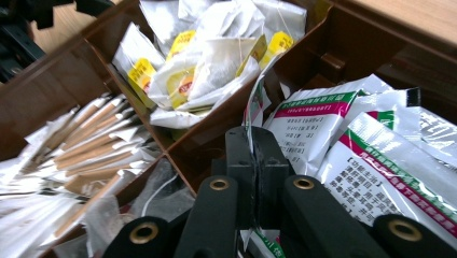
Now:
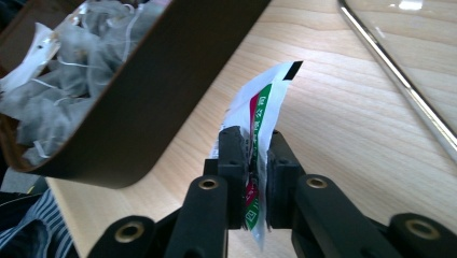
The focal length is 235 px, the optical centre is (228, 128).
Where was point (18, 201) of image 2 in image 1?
out of view
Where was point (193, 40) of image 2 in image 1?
out of view
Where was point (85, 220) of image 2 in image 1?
out of view
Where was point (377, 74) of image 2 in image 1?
out of view
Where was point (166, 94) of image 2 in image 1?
out of view
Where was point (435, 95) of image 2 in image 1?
out of view
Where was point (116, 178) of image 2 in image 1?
out of view
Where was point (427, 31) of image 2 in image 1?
out of view
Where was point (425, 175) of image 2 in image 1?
out of view
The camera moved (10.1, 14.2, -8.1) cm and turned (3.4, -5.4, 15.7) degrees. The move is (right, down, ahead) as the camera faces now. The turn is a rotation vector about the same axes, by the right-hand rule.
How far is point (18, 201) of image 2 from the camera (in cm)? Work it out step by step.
In image 1: out of view, so can't triangulate
Depth by eye ≈ 36.3 cm
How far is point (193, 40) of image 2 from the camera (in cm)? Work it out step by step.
In image 1: out of view, so can't triangulate
Depth by eye ≈ 14.7 cm
